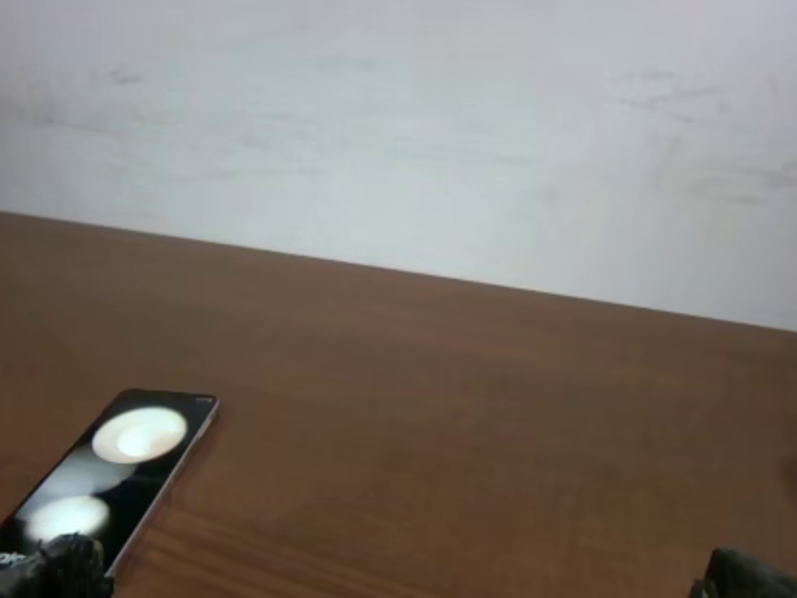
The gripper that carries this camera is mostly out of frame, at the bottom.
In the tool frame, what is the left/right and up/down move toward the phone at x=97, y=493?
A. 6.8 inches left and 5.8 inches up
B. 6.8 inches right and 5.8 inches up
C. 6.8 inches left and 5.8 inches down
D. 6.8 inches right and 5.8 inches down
C

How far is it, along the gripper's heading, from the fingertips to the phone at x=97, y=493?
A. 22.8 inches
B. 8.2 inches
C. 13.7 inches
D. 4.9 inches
B

